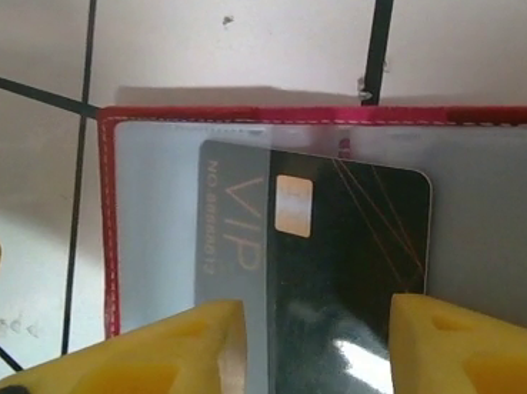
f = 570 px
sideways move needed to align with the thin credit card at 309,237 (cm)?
0.1 cm to the left
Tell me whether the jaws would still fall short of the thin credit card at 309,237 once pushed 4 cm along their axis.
nope
